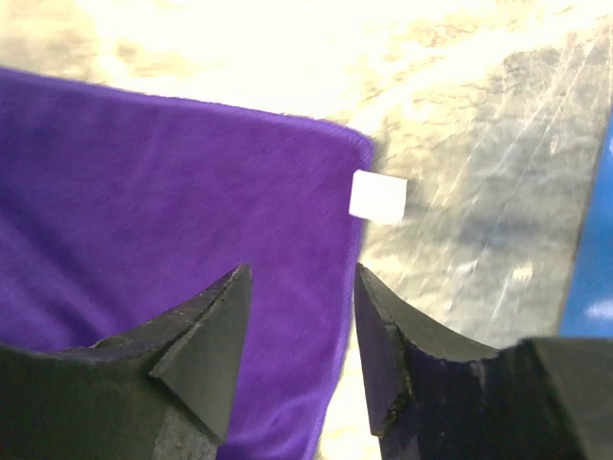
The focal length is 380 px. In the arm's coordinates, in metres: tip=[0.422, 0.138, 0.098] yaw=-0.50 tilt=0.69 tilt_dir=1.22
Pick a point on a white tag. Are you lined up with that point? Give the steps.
White tag: at (378, 196)
Going straight down, the gripper lands at: (322, 232)
Offset right in the image ≈ 0.033 m
Offset up in the image ≈ 0.021 m
Image right, in the arm's axes = (cos(yaw), sin(yaw)) = (cos(-0.50), sin(-0.50)) = (0.878, -0.479)
Image up, in the arm's axes = (-sin(yaw), cos(yaw)) = (0.479, 0.878)
Move = offset right · image right + offset up · image up = 0.033 · (0.878, -0.479) + 0.021 · (0.479, 0.878) = (0.039, 0.003) m
Goal = tip + move = (0.422, 0.138) + (0.039, 0.003) = (0.461, 0.141) m
Length of the move = √(0.039² + 0.003²) = 0.039 m
Lined up (within 0.02 m)? 0.039 ≥ 0.02, so no
